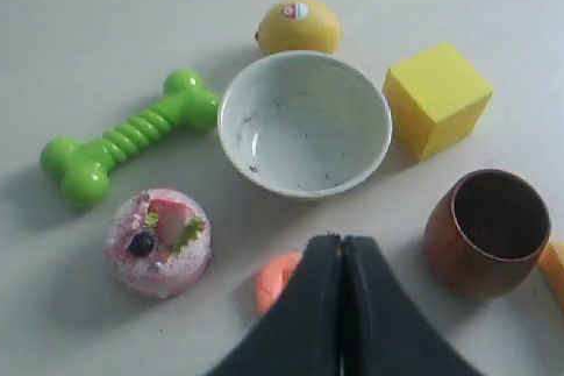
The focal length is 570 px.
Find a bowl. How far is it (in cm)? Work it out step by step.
Pixel: (304, 122)
Endpoints: (229, 87), (379, 162)
Size in pixels = sqrt((379 - 229)**2 + (162 - 87)**2) = 168 px
Physical size ~ 12.7 cm
Depth = focal length * physical size / size in pixels = 570 * 12.7 / 168 = 43.1 cm
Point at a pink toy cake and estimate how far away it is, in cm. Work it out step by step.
Pixel: (159, 252)
Endpoints: (135, 290), (183, 194)
Size in pixels = sqrt((183 - 135)**2 + (290 - 194)**2) = 107 px
Physical size ~ 6.7 cm
Depth = focal length * physical size / size in pixels = 570 * 6.7 / 107 = 35.7 cm
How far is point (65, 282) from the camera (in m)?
0.39
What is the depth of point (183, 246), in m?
0.37
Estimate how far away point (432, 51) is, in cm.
46.5
